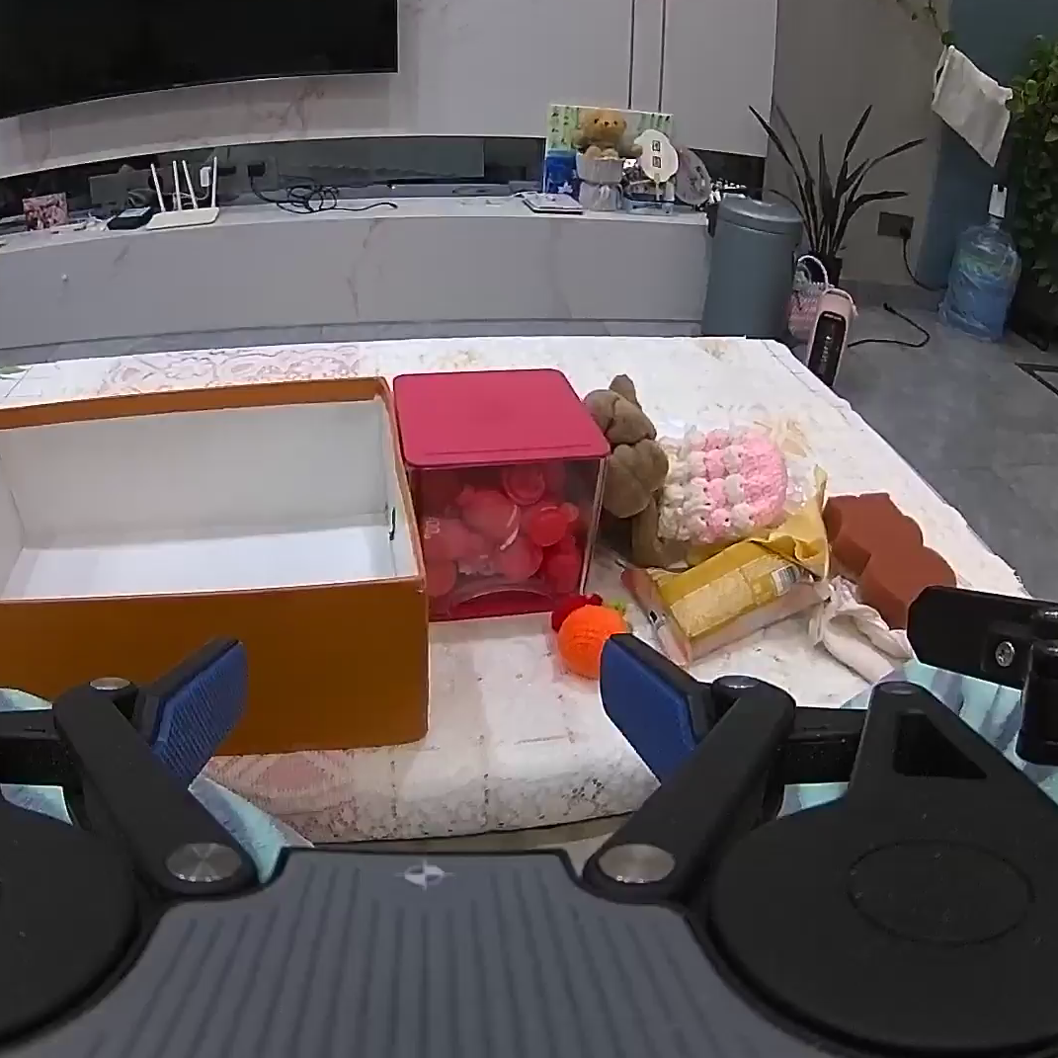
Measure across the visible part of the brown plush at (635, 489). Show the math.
Physical size ≈ 12.3 cm
Endpoints: (611, 382), (652, 565)
Size in the image = √((652 − 611)² + (565 − 382)²) = 188 px
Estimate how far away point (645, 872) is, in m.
0.059
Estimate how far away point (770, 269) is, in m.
1.708
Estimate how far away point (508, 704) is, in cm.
40.0
